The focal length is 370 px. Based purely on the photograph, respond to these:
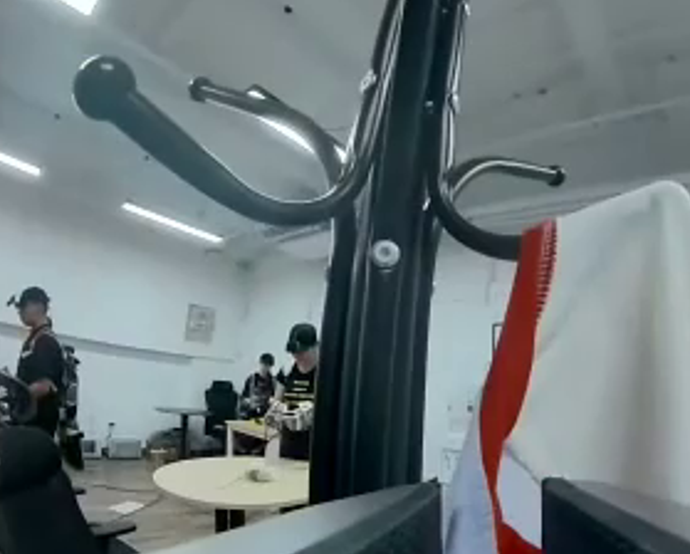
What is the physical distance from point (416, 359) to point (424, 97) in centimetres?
13.7

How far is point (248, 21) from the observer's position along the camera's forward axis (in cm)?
262.1

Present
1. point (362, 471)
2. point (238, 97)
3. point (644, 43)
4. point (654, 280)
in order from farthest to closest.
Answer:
point (644, 43), point (238, 97), point (362, 471), point (654, 280)

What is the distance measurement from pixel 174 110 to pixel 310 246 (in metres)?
2.098

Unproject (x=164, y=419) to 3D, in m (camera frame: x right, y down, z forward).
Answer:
(-2.661, 1.929, 5.304)

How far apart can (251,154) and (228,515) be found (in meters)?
3.330

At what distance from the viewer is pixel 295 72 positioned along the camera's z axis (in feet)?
9.973

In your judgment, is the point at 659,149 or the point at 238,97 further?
the point at 659,149

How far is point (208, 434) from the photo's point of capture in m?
5.412

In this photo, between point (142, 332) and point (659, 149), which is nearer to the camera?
point (659, 149)

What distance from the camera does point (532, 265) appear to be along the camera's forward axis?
0.455 ft

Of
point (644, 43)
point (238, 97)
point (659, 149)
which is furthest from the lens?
point (659, 149)

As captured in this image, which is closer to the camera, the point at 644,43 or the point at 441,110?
the point at 441,110

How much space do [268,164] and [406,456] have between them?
428.5 cm

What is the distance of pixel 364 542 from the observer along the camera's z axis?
6.6 centimetres

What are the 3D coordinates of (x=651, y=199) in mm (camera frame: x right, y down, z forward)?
(126, -37, 122)

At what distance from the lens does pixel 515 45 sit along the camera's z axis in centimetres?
240.5

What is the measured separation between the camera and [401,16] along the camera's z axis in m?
0.208

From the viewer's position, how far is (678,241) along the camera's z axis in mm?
110

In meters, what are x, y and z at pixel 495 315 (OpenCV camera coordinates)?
(1.352, 0.348, 3.211)

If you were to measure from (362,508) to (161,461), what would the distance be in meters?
5.896

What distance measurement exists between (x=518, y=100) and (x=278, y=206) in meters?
3.447

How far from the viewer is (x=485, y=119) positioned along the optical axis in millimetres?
3183
